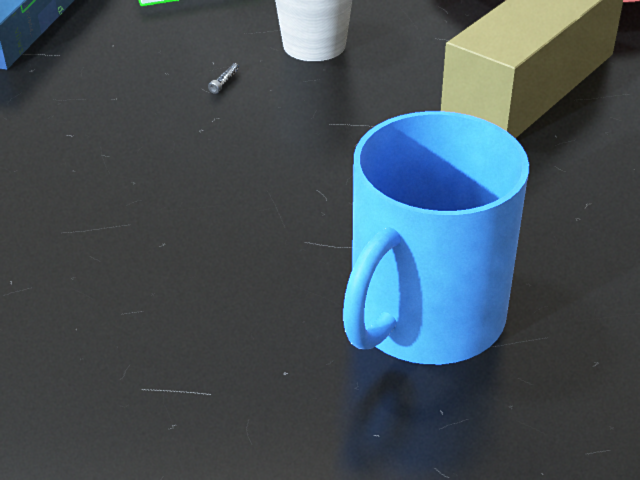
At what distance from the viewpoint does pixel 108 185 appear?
2.186 feet

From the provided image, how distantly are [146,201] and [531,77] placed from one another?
261 millimetres

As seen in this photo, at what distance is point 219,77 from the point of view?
0.749m

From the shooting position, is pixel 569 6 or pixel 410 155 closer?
pixel 410 155

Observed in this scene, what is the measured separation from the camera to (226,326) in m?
0.570

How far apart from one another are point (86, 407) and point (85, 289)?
0.290 ft

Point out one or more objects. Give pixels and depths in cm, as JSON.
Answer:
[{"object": "bolt", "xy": [222, 79], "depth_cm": 74.8}, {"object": "block", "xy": [526, 58], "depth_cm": 66.1}]

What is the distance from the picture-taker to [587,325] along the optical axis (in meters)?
0.567

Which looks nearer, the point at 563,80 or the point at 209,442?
the point at 209,442

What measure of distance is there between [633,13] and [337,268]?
383mm

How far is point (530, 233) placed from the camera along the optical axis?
62.6cm

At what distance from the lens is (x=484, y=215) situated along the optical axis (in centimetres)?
48.5

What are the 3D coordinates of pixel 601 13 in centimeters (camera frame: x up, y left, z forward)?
(15.8, -19.7, 72.8)

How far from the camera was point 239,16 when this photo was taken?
0.832m

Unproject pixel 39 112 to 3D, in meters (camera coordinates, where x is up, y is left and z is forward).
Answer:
(0.089, 0.197, 0.731)

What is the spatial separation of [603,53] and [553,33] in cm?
9.7

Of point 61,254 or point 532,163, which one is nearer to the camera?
point 61,254

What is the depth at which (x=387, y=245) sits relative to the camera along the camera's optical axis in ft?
1.602
